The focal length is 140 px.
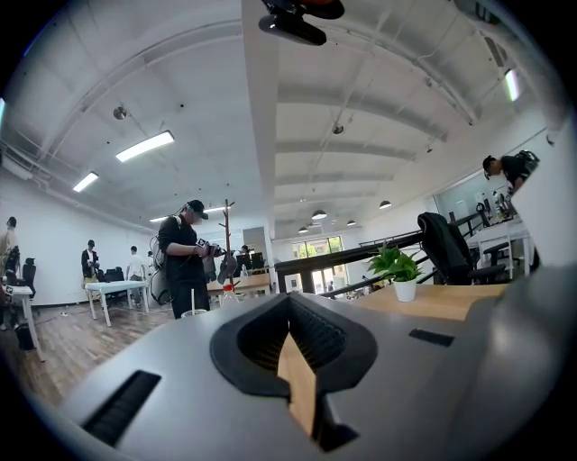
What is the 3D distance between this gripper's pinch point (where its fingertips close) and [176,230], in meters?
1.39

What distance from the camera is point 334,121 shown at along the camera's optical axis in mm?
2420

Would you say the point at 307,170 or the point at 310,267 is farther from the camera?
the point at 307,170

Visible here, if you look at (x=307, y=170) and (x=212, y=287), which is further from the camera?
(x=307, y=170)

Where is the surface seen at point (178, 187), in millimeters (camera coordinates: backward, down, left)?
(-3755, -1379, 3699)

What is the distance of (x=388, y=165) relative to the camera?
4.34 meters

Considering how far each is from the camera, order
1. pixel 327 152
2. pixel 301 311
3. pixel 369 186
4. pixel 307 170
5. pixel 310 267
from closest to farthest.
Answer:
pixel 301 311 < pixel 310 267 < pixel 327 152 < pixel 307 170 < pixel 369 186

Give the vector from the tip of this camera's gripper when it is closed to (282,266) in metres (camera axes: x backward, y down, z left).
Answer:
(-0.636, 0.163, 0.038)

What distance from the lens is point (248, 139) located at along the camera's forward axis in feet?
8.95

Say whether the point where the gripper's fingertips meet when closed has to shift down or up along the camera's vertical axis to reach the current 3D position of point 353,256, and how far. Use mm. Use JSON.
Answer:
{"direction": "down", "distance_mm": 130}

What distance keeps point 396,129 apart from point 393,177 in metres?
3.23

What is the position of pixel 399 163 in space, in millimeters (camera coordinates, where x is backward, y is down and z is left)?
(-4198, -2592, -4431)

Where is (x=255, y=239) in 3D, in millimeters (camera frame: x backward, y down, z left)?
(-5639, 445, 1368)

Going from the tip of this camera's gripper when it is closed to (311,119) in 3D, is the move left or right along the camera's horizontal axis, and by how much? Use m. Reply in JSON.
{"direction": "right", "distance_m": 0.500}

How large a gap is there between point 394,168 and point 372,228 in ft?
10.63

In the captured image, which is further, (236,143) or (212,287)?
(236,143)

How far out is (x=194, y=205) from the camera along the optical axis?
3.976ft

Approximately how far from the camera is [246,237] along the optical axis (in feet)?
18.33

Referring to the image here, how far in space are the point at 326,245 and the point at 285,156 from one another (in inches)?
196.30

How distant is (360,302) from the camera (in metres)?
0.60

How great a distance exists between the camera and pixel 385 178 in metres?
5.21

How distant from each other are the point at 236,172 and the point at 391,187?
261.59 inches

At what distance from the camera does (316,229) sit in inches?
278.21

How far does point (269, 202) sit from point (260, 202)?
3.50 m

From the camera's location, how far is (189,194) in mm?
4333

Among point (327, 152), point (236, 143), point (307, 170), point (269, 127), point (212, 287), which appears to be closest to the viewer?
point (269, 127)

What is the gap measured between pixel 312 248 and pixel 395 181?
521.6cm
